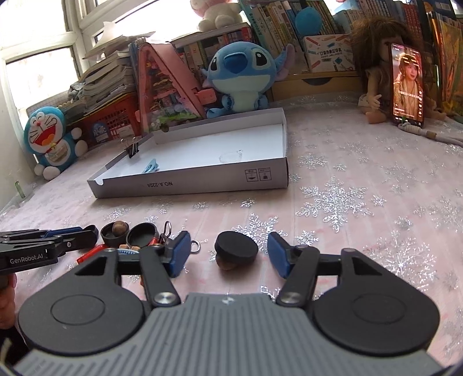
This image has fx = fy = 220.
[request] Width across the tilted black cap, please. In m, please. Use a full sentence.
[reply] Side to side, the width of the tilted black cap is about 0.032 metres.
